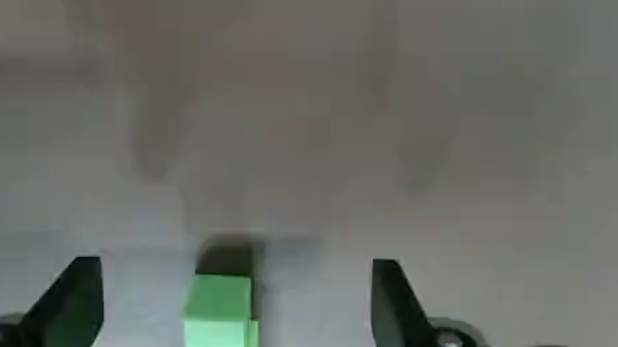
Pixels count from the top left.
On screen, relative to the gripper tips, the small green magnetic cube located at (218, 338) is lower.
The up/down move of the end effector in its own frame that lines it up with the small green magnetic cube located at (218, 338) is 0.022 m down.
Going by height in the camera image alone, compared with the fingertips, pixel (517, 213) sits higher.
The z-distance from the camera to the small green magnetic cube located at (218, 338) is 0.160 m.
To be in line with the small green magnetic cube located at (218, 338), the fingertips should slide 0.007 m left.
